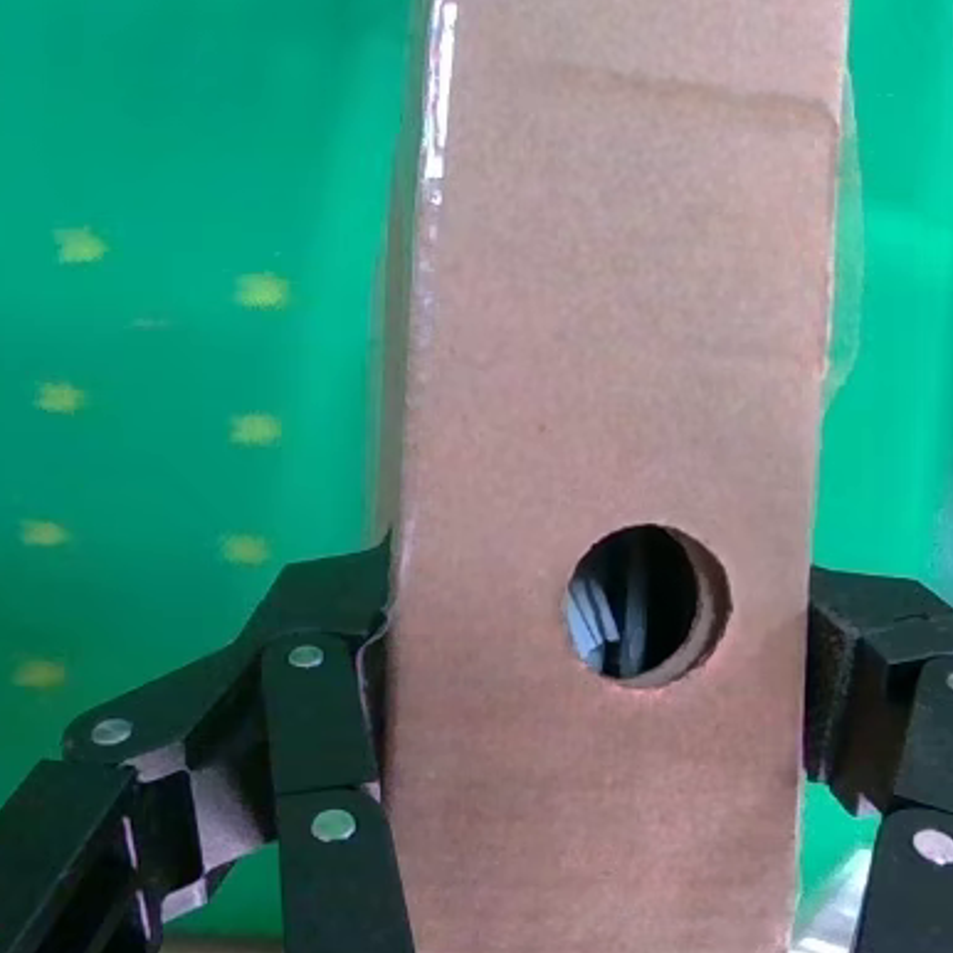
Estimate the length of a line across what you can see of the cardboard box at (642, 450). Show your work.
True size ≈ 5.1 cm
Opposite edges: (386, 435), (812, 461)
Size in the image = √((812 − 386)² + (461 − 435)²) = 427 px
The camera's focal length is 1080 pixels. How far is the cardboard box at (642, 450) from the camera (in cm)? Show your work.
Depth = focal length × true size / size in the image = 1080 × 5.1 / 427 = 12.9 cm
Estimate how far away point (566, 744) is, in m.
0.127
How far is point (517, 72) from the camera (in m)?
0.124
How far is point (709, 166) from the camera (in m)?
0.127
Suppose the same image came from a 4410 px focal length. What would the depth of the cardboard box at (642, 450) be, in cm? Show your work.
Depth = focal length × true size / size in the image = 4410 × 5.1 / 427 = 52.7 cm
